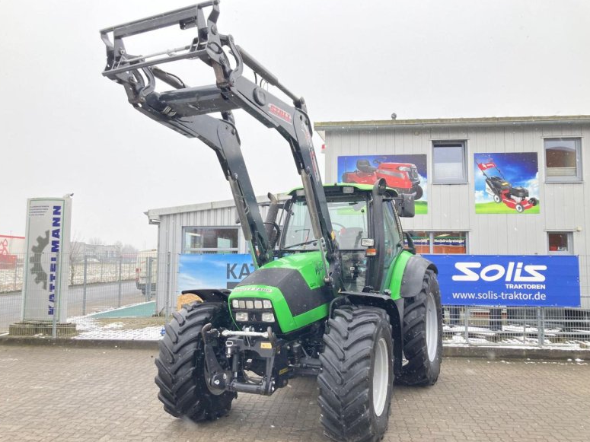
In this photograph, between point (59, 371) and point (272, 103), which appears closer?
point (272, 103)

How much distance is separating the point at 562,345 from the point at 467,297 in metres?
1.74

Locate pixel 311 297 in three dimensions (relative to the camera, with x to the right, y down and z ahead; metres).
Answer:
(0.16, 0.74, 4.69)

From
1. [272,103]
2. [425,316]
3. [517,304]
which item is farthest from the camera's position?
[517,304]

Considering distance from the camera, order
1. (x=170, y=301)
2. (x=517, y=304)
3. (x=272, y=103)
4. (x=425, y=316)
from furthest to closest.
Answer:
(x=170, y=301), (x=517, y=304), (x=425, y=316), (x=272, y=103)

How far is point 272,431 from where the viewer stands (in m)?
4.55

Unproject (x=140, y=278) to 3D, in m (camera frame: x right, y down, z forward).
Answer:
(-4.35, 1.63, 13.60)

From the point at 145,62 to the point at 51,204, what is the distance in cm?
736

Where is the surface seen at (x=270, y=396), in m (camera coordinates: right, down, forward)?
(-0.29, 2.09, 5.74)

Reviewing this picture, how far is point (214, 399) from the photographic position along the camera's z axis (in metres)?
4.76

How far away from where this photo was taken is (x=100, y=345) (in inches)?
355

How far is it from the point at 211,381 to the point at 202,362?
0.98 ft

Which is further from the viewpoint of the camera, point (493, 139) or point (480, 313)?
point (493, 139)

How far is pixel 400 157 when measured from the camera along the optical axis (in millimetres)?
12105

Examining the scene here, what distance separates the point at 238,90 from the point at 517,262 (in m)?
6.58

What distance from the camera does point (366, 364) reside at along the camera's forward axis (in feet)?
13.1

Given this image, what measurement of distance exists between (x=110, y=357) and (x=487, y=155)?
9534 millimetres

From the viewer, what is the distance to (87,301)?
12719 millimetres

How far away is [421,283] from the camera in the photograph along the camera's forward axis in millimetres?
5779

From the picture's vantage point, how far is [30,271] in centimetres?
970

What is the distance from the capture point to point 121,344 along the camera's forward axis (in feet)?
29.3

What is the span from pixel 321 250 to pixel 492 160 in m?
8.70

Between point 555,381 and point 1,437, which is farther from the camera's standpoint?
point 555,381
